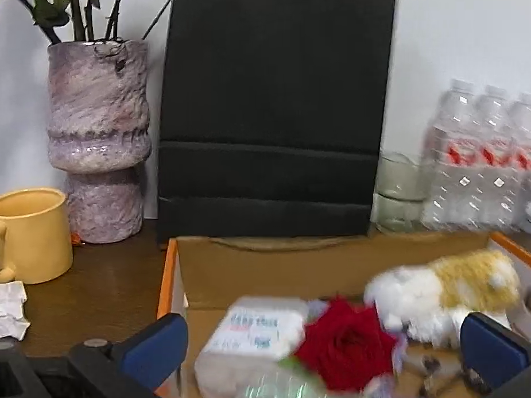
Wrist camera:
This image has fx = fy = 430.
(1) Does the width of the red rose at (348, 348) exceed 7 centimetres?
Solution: no
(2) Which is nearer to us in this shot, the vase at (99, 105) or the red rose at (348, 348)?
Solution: red rose
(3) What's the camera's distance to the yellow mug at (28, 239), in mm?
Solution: 350
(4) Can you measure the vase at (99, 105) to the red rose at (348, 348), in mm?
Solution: 363
